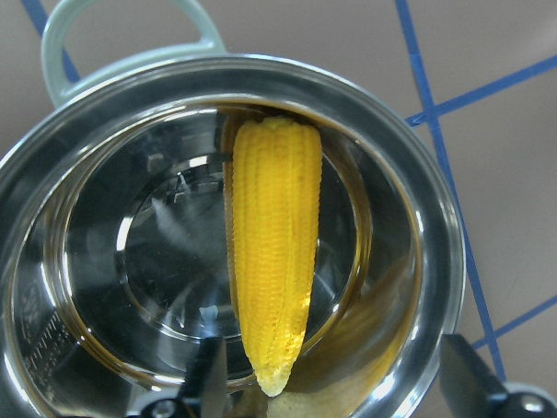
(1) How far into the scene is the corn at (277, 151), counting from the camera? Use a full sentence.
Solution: In camera coordinates, the corn has a depth of 22.1 cm.
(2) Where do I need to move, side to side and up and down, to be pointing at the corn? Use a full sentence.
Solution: Getting the TCP in line with the corn takes 2.3 cm left and 7.5 cm up.
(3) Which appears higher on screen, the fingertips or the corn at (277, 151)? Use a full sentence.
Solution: The corn at (277, 151) is higher in the picture.
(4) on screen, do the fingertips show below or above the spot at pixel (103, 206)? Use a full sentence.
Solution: The fingertips appear below the spot at pixel (103, 206) in the photo.
